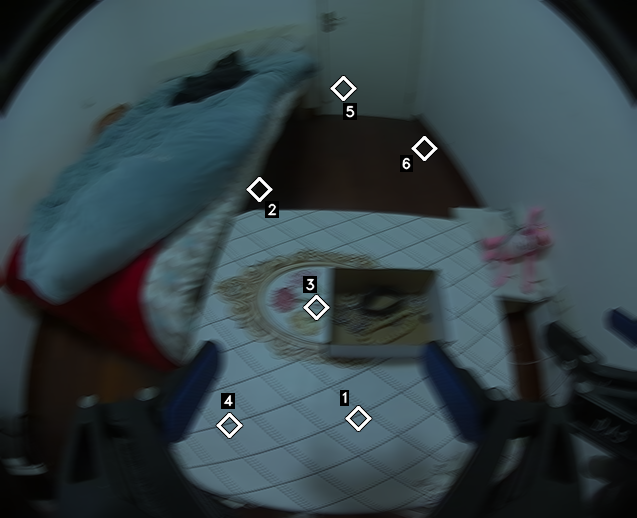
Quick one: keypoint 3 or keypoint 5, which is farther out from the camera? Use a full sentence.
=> Looking at keypoint 5 and keypoint 3, the one further back is keypoint 5.
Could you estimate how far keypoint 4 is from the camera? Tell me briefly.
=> Keypoint 4 sits 29.8 centimetres from the camera.
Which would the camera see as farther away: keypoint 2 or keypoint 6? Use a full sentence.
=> In terms of distance to the camera, between keypoint 2 and keypoint 6 the larger belongs to keypoint 6.
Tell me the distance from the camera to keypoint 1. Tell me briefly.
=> The z-distance from the camera to keypoint 1 is 30.5 centimetres.
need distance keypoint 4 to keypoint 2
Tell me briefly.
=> From keypoint 4 to keypoint 2 it is 126.0 centimetres.
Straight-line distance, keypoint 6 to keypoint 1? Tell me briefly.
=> As the crow flies, keypoint 6 to keypoint 1 is 193.4 centimetres.
